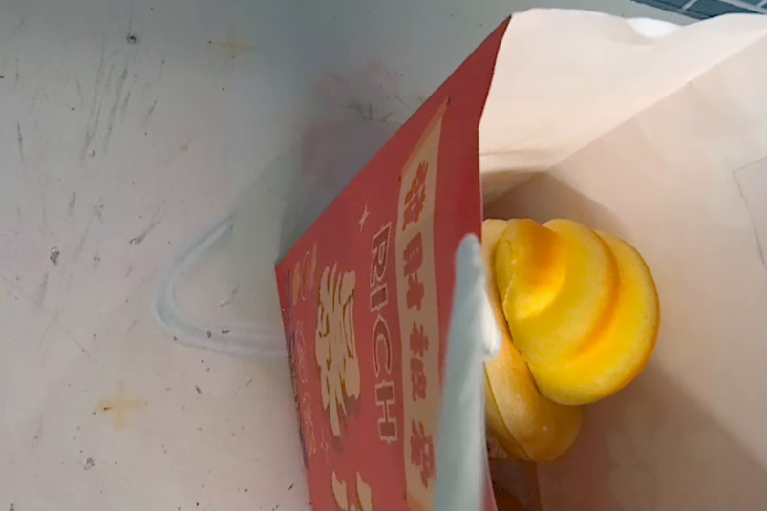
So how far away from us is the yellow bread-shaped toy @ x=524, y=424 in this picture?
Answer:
I'd say 262mm.
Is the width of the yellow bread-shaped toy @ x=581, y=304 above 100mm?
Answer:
no
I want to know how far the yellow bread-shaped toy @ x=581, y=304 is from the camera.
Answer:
The camera is 248mm from the yellow bread-shaped toy @ x=581, y=304.
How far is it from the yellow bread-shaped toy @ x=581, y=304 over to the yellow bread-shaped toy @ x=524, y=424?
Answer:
My estimate is 53mm.
